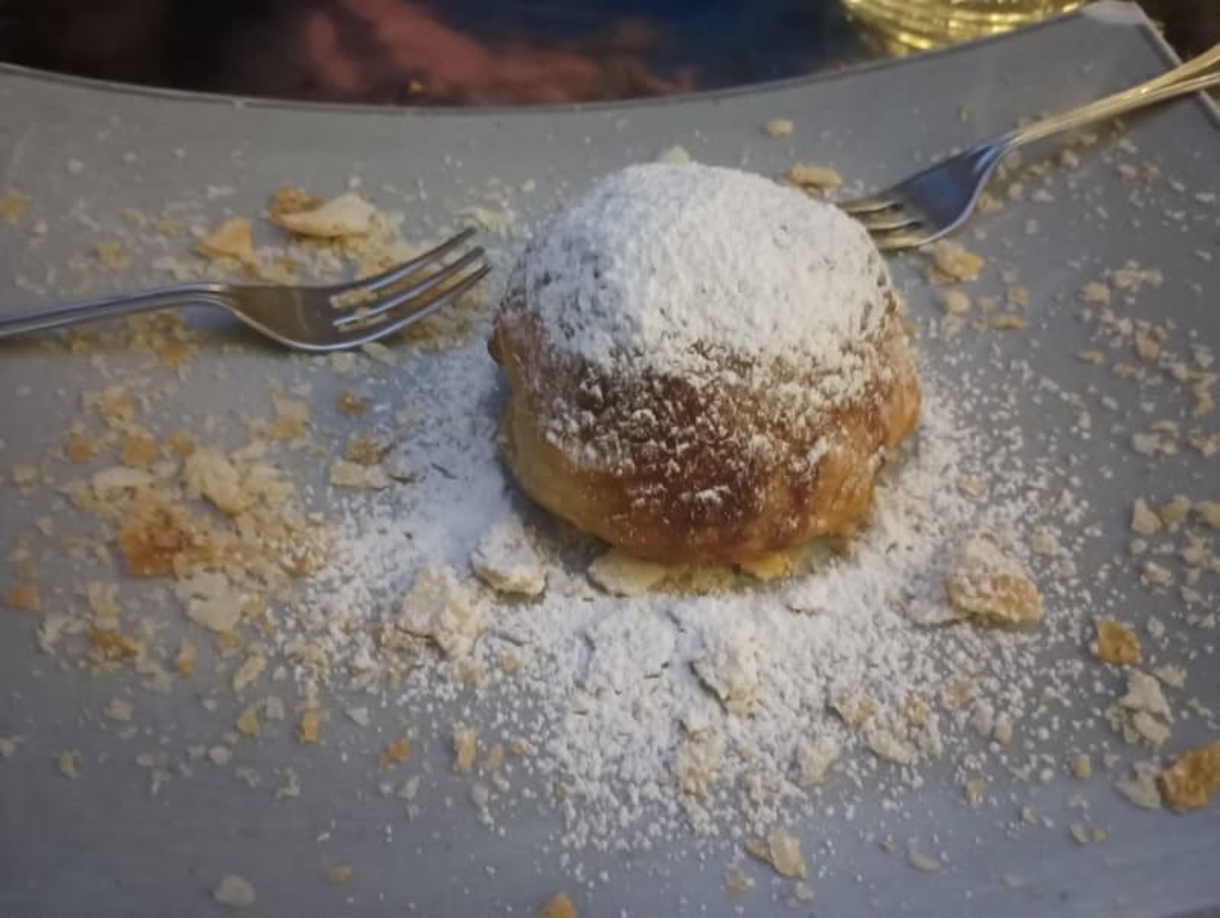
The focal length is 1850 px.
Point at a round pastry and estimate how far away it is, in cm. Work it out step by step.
Pixel: (703, 366)
Edges: (496, 317), (917, 415)
Size in pixels = √((917 − 496)² + (415 − 317)²) = 432 px
True size ≈ 8.5 cm
Distance = focal length × true size ÷ size in pixels = 1850 × 8.5 ÷ 432 = 36.4 cm
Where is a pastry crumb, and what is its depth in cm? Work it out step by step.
Pixel: (992, 587)
Edges: (955, 560), (1040, 619)
Size in pixels = √((1040 − 955)² + (619 − 560)²) = 103 px
True size ≈ 2.0 cm
Distance = focal length × true size ÷ size in pixels = 1850 × 2.0 ÷ 103 = 35.9 cm
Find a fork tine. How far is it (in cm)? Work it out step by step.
Pixel: (410, 290)
Edges: (336, 327), (482, 253)
Size in pixels = √((482 − 336)² + (327 − 253)²) = 164 px
True size ≈ 3.7 cm
Distance = focal length × true size ÷ size in pixels = 1850 × 3.7 ÷ 164 = 41.7 cm
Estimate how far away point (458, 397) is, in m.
0.401
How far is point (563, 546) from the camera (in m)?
0.376
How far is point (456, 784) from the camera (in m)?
0.341
